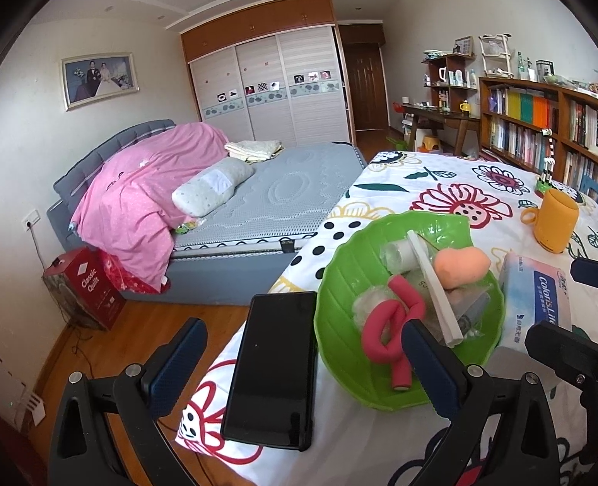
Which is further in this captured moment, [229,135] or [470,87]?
[229,135]

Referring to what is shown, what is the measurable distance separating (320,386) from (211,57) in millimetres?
4097

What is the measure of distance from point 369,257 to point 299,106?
11.355 feet

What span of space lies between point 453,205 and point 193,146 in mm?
1906

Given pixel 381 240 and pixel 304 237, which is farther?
pixel 304 237

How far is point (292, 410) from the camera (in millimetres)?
155

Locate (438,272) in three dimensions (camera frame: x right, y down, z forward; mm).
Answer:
(124, 26, 186)

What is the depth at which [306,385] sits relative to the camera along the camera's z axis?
171mm

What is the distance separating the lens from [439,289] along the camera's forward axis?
164 mm

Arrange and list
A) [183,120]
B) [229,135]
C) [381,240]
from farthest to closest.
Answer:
[229,135]
[183,120]
[381,240]

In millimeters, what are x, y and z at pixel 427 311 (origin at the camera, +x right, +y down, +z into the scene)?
(108, 57, 173)

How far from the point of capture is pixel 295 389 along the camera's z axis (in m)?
0.17

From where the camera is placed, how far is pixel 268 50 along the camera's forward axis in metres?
2.58

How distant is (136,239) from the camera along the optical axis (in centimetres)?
101.8

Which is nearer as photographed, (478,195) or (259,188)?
(478,195)

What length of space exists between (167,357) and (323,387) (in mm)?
146

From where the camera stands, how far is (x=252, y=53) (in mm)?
2619

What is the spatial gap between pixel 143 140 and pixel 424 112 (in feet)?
7.97

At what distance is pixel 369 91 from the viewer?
4.31 meters

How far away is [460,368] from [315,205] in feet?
3.64

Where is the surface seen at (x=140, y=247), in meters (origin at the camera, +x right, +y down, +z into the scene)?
(-0.824, 0.015, 1.039)

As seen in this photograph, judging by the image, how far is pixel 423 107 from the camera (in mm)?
1844

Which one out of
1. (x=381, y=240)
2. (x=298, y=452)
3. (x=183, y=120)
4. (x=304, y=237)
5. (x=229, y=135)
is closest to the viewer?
(x=298, y=452)
